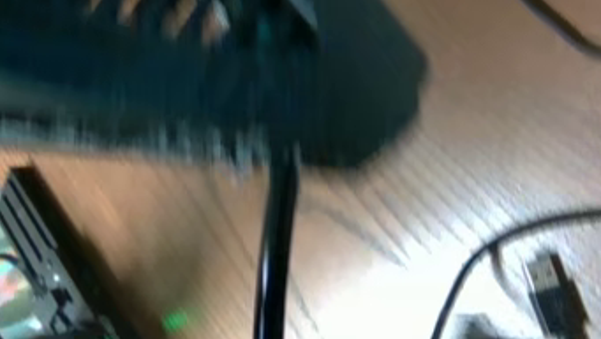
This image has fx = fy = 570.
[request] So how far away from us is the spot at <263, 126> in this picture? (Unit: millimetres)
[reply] 66 millimetres, roughly.
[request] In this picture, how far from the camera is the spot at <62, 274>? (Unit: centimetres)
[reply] Depth: 44.2 centimetres.
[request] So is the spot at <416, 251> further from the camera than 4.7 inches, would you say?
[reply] Yes.
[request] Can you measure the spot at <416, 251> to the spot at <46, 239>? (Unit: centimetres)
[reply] That's roughly 32.5 centimetres.
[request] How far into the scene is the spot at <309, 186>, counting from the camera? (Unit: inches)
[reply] Maybe 13.2 inches.
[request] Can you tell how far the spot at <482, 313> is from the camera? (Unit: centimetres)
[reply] Somewhere near 28.3 centimetres.
